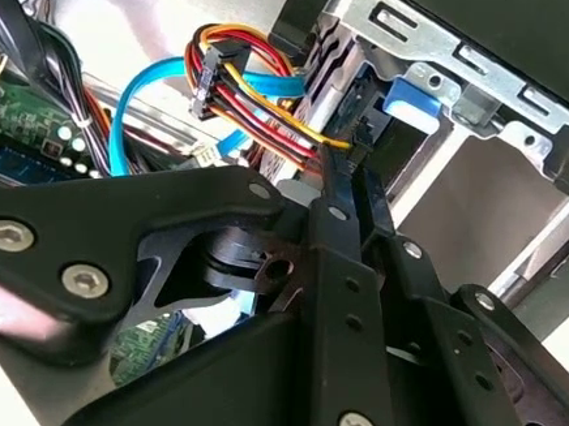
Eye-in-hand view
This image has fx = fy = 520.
Compute the depth of point column 445, row 334 in camera coordinates. Tell me briefly.
Its depth is about 9.1 centimeters.
In terms of distance to the camera, which is greater: point column 123, row 411 or point column 411, row 332? Tell me briefly.
Point column 411, row 332 is the more distant one.
What's the range from the camera to point column 342, row 133? Tell me briefly.
It's 16.5 centimeters away.
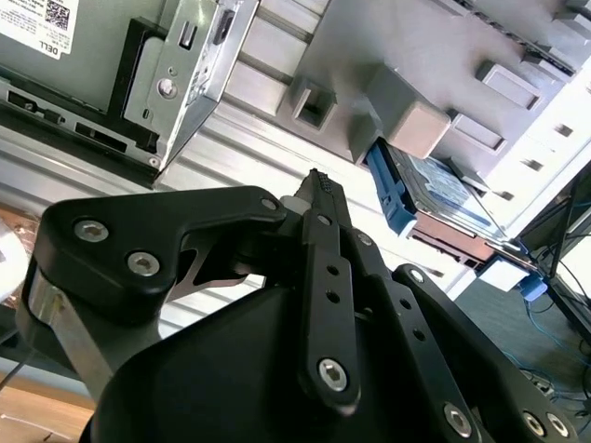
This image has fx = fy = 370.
Compute the depth of point column 420, row 154 in camera coordinates. Tell me briefly.
Its depth is about 21.6 centimeters.
In terms of distance to the camera, which is greater: point column 170, row 214 or point column 568, row 254? Tell me briefly.
Point column 568, row 254 is the more distant one.
What's the range from the camera to point column 507, row 84? Tell me briefly.
It's 31.5 centimeters away.
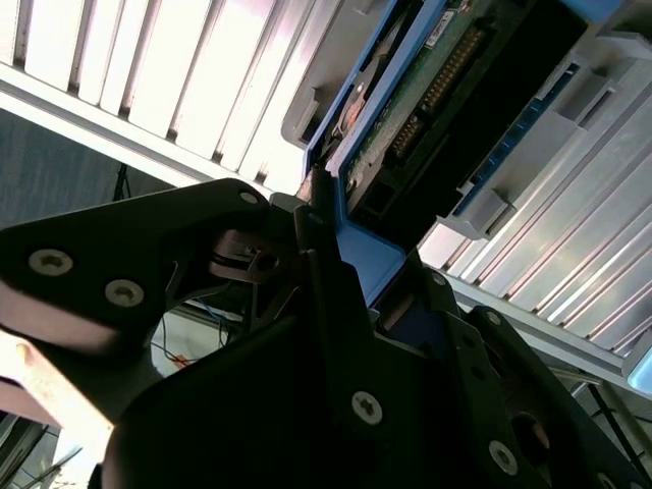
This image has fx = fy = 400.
Compute the depth of point column 76, row 228 in camera coordinates. Tell me briefly.
Its depth is about 7.6 centimeters.
In terms of distance to the camera, which is greater: point column 398, row 120 or point column 36, row 160? Tell me briefly.
Point column 36, row 160 is the more distant one.
What's the range from the camera to point column 558, row 187? Tell me briefly.
It's 35.2 centimeters away.
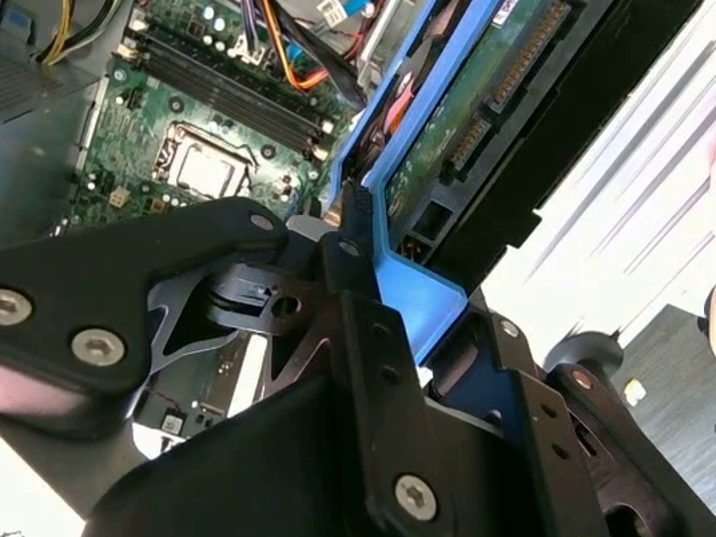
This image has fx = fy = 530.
Compute the depth of point column 588, row 255 in camera coordinates. Tell me briefly.
Its depth is about 47.6 centimeters.
In terms of distance to the camera, which is greater: point column 30, row 446 or point column 193, row 0? Tell me briefly.
Point column 193, row 0 is the more distant one.
What's the range from the camera to point column 287, row 311? Tell me briefly.
It's 11.0 centimeters away.
